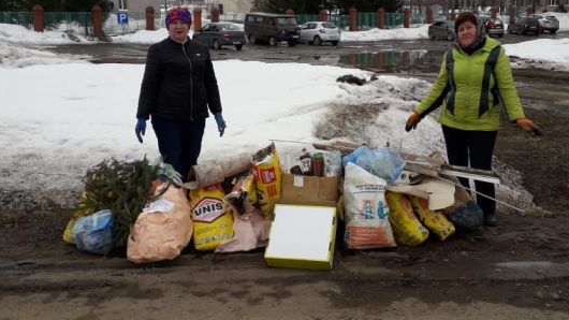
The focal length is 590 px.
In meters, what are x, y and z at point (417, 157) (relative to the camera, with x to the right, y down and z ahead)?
(1.14, -0.02, 5.04)

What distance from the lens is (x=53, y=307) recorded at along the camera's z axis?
12.1 feet

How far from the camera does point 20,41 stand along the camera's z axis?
32.7 meters

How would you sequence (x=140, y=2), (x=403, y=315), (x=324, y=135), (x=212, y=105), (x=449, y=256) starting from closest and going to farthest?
(x=403, y=315)
(x=449, y=256)
(x=212, y=105)
(x=324, y=135)
(x=140, y=2)

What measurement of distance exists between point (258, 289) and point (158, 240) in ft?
2.89

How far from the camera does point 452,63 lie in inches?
185

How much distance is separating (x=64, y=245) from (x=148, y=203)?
0.81 metres

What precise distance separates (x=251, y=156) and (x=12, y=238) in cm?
205

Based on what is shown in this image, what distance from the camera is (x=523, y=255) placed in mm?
4280

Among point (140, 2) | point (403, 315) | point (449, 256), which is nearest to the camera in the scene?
point (403, 315)

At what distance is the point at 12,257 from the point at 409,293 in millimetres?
2922

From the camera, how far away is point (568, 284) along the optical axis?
12.4 feet

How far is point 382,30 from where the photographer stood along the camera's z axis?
45.0m

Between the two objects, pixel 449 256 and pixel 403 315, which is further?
pixel 449 256

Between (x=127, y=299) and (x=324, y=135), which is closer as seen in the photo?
(x=127, y=299)

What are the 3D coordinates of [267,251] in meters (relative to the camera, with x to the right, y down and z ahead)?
(-0.11, 0.64, 4.17)

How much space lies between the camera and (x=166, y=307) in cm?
363

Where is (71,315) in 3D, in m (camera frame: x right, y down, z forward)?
(-1.24, 0.91, 3.58)

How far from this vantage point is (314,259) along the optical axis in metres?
4.04

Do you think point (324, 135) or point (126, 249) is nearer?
point (126, 249)

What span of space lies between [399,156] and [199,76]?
1774 mm

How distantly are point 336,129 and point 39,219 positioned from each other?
3.95 m

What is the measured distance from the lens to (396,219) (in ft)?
14.8
